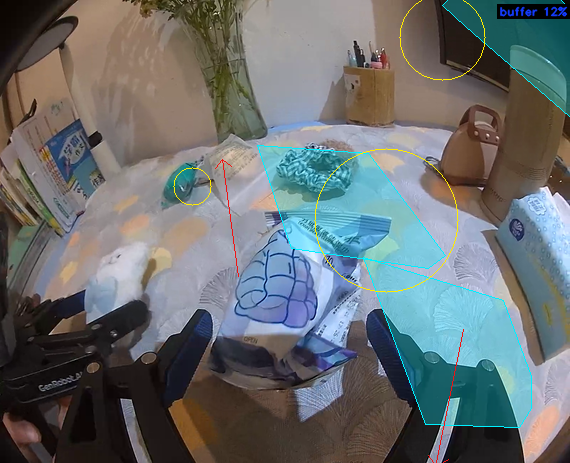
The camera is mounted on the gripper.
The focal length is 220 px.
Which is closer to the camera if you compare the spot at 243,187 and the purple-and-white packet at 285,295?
The purple-and-white packet at 285,295.
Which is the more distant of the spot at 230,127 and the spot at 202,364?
The spot at 230,127.
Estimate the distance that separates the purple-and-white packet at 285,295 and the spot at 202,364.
Roughly 8.1 cm.
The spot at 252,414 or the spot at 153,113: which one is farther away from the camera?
The spot at 153,113.
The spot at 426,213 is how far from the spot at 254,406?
Roughly 21.4 cm.
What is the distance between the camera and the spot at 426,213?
Roughly 18.0 cm.
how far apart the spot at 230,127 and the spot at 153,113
Roughly 21.1 cm.
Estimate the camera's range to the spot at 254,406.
Roughly 10.4 cm.
